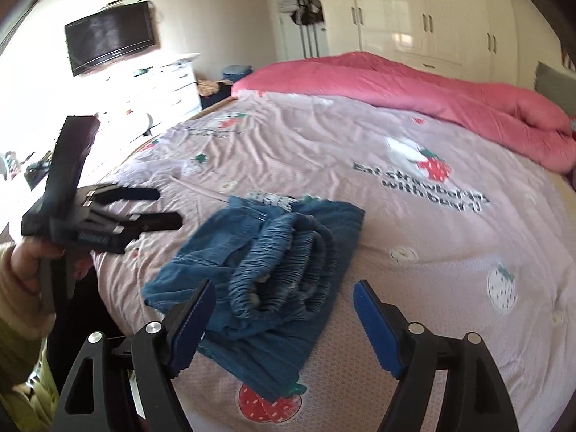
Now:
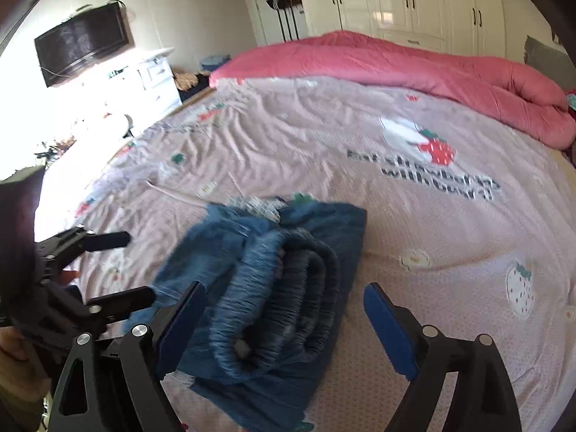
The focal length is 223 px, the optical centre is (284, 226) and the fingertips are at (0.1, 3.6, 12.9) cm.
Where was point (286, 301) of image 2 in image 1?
[293, 266]
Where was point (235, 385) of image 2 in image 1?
[241, 341]
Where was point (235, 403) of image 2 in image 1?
[239, 357]
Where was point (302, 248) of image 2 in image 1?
[309, 229]
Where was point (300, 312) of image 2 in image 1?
[303, 277]
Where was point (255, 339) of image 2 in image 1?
[266, 292]
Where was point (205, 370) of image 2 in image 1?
[219, 321]
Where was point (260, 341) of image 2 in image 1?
[270, 293]
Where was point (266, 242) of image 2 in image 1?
[281, 219]
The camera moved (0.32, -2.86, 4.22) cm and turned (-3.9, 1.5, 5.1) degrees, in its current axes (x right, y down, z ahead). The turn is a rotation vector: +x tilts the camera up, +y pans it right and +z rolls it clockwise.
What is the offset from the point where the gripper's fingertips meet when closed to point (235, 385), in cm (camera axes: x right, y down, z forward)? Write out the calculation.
Match in image 1: (241, 341)
Lens distortion: too large to triangulate
Depth: about 13.6 cm
Right of the camera: about -3.8 cm
Down from the camera: about 12.3 cm
From the fingertips = (right, down, depth) - fingertips = (-3.8, 12.3, 13.6) - (0.1, 3.6, 12.9) = (-3.9, 8.7, 0.7) cm
Would closing now pinch that exact spot? no
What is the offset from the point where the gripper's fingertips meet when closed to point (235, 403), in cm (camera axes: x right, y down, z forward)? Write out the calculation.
Match in image 1: (239, 357)
Lens distortion: too large to triangulate
Depth: about 12.8 cm
Right of the camera: about -3.8 cm
Down from the camera: about 13.7 cm
From the fingertips = (right, down, depth) - fingertips = (-3.8, 13.7, 12.8) - (0.1, 3.6, 12.9) = (-3.9, 10.1, -0.1) cm
Would closing now pinch that exact spot? no
